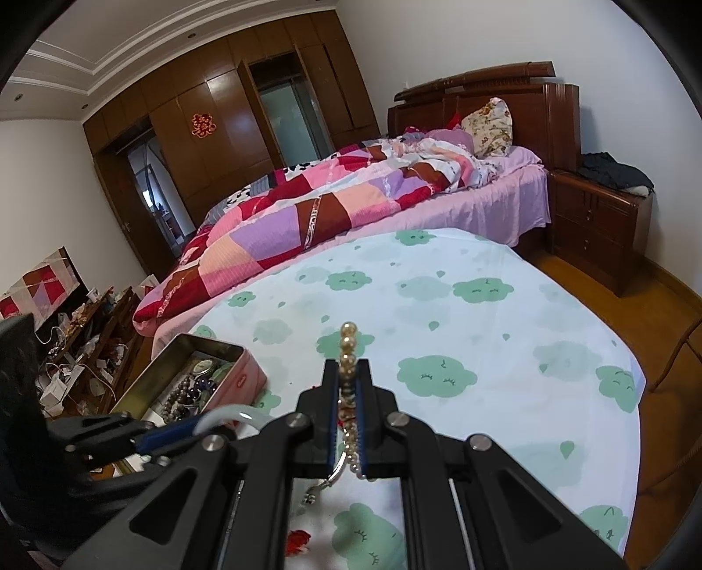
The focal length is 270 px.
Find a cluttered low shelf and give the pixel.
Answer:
(84, 341)

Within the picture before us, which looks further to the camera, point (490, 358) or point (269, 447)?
point (490, 358)

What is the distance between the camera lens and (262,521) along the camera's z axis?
3.9cm

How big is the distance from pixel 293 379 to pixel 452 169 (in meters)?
1.07

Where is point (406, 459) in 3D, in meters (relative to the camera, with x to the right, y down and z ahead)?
(0.018, 0.044, 0.064)

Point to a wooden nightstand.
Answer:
(596, 228)

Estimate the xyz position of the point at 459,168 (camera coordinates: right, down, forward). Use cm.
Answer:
(48.9, -54.7, 95.3)

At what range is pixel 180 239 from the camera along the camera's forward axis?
395.2 cm

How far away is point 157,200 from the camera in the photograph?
3.43 m

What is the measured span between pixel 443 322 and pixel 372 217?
28.90 inches

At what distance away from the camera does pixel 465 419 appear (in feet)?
0.57

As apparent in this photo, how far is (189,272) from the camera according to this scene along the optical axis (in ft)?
2.91

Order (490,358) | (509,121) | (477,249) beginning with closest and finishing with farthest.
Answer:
(490,358), (477,249), (509,121)

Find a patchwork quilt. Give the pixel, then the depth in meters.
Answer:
(307, 205), 0.933 meters

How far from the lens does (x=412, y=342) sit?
0.26 m

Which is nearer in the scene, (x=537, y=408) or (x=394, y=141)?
(x=537, y=408)

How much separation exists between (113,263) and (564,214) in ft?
12.40

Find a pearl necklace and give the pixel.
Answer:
(346, 347)

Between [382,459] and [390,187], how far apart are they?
1054 mm

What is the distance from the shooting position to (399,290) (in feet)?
1.07

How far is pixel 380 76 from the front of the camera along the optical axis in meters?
2.28
